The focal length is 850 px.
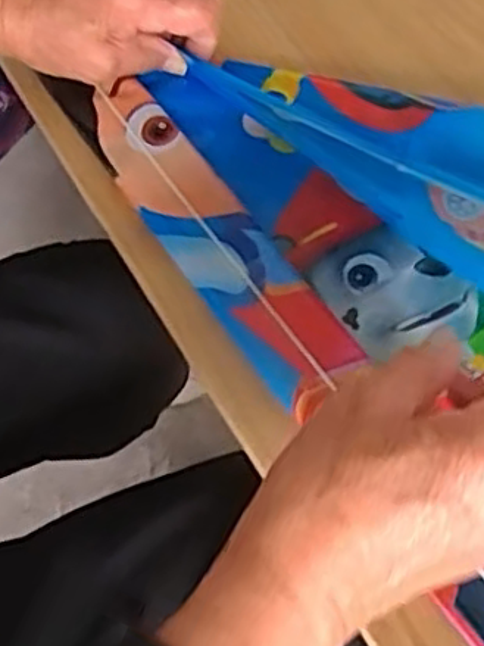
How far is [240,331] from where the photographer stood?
393mm

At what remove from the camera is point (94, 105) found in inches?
18.14

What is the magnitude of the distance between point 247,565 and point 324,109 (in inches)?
10.07

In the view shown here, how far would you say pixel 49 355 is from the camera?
45.8 centimetres

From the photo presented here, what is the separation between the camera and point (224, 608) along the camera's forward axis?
26.0 centimetres

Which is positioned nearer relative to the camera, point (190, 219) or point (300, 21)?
point (190, 219)

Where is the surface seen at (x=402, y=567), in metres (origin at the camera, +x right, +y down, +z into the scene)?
(0.050, 0.074, 0.272)

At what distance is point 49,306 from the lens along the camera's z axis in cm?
47.2

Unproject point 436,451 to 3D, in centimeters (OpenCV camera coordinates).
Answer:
(6.0, 3.8, 26.4)

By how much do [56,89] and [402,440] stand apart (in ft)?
0.99

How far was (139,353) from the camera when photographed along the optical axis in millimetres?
467

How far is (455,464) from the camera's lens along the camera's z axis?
26.2 centimetres

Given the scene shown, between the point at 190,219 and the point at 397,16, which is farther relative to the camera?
the point at 397,16

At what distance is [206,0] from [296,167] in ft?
0.33

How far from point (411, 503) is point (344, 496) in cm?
2.0

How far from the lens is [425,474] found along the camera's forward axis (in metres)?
0.26

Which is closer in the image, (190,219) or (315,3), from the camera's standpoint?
(190,219)

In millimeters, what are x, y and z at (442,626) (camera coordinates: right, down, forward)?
(79, 117, 347)

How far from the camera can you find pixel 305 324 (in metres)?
0.39

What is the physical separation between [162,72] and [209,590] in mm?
305

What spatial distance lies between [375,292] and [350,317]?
18 mm
